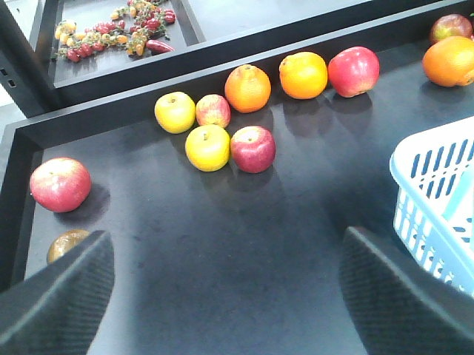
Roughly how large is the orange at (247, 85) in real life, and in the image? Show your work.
Real span ≈ 9.3 cm
Edge pixels: (247, 64), (247, 112)
Span in pixels = 112 - 64 = 48 px
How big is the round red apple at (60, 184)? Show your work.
Real span ≈ 9.0 cm
Edge pixels: (41, 165), (80, 203)
Span in pixels = sqrt((80 - 41)^2 + (203 - 165)^2) = 54 px
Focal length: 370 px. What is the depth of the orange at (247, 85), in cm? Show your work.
Distance = focal length * real span / span in pixels = 370 * 9.3 / 48 = 71.7 cm
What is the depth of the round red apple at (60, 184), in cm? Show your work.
Distance = focal length * real span / span in pixels = 370 * 9.0 / 54 = 61.7 cm
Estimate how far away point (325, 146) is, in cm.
66.3
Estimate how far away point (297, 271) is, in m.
0.512
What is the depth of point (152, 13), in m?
1.098
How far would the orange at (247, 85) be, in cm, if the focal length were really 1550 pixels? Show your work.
Distance = focal length * real span / span in pixels = 1550 * 9.3 / 48 = 300.3 cm
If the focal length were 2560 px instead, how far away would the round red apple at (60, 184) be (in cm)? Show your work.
Distance = focal length * real span / span in pixels = 2560 * 9.0 / 54 = 426.7 cm
